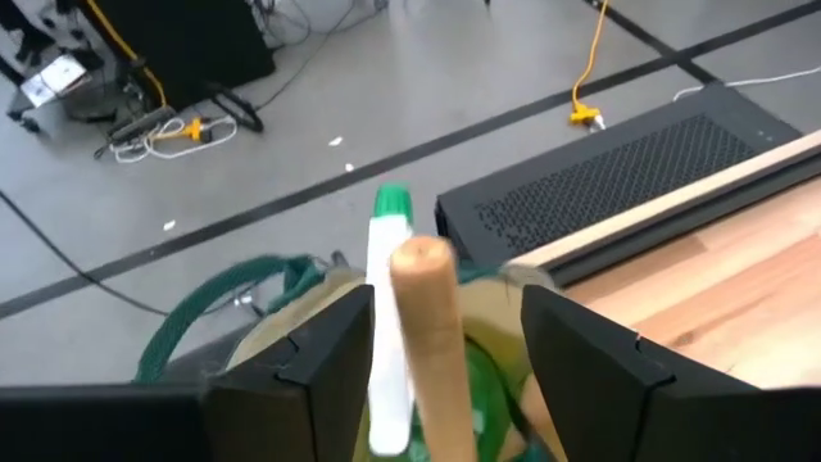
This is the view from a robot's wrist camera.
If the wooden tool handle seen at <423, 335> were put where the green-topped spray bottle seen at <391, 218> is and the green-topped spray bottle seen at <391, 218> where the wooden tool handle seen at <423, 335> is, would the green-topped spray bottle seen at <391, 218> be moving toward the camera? yes
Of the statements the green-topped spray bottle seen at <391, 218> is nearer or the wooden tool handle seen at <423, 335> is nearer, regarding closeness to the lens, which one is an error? the green-topped spray bottle is nearer
